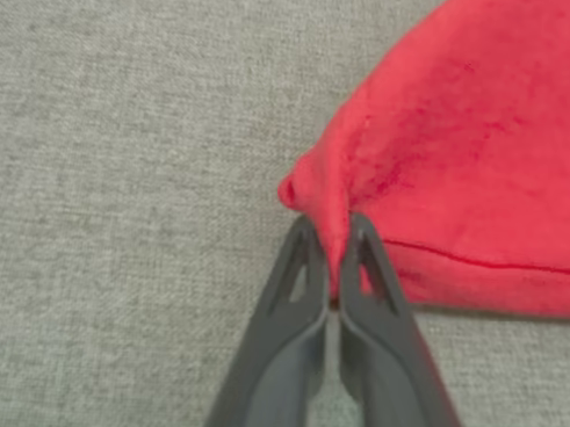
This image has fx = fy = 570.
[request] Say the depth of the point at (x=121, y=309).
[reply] 10.7 centimeters
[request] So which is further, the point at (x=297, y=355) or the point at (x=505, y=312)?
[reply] the point at (x=505, y=312)
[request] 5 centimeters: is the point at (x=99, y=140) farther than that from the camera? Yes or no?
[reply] yes
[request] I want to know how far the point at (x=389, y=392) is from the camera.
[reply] 6.9 centimeters
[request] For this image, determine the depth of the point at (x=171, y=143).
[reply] 12.7 centimeters
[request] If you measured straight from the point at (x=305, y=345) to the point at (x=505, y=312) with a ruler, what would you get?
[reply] 6.9 centimeters
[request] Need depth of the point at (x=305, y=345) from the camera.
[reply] 7.4 centimeters
